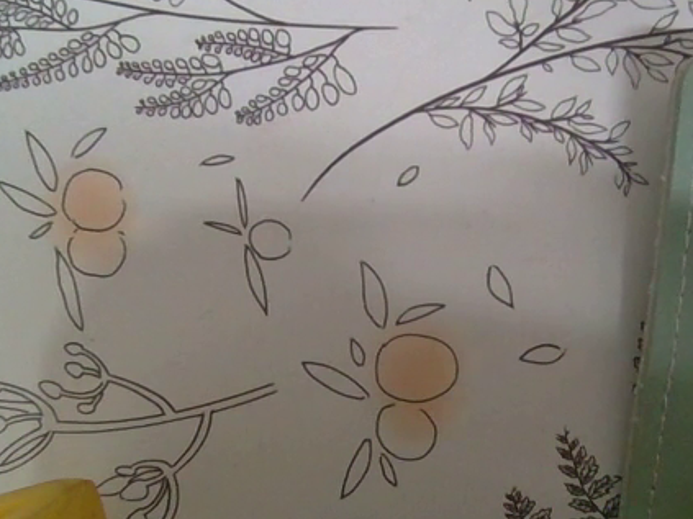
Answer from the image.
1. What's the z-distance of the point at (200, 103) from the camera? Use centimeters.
It's roughly 10.4 centimeters from the lens.
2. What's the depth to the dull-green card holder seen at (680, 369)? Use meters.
Maybe 0.086 meters.
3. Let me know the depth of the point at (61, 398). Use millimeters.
About 107 millimeters from the camera.
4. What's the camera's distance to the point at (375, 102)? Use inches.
3.9 inches from the camera.
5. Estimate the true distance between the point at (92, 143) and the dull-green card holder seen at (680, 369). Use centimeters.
Roughly 9.6 centimeters in a straight line.
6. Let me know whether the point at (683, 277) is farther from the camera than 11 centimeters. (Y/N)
N.
